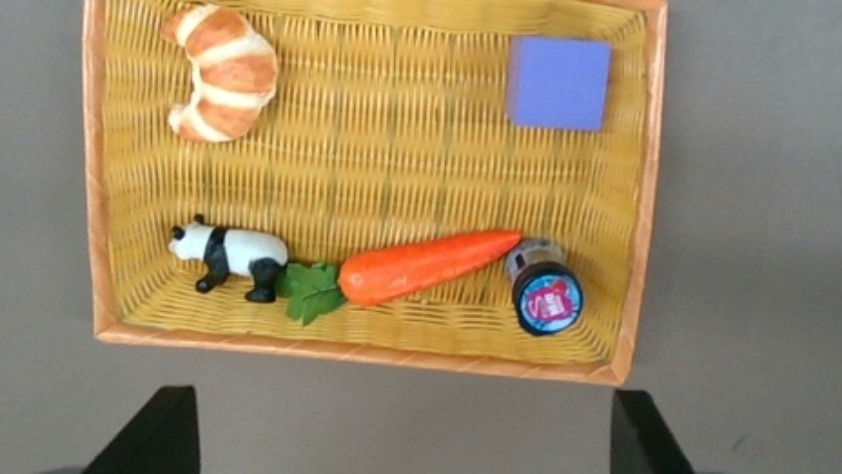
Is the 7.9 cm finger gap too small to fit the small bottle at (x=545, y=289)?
no
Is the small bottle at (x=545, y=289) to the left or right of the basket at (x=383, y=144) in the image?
right
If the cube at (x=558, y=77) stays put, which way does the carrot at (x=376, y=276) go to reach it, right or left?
right
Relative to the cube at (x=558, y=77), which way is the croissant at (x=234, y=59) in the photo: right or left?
left
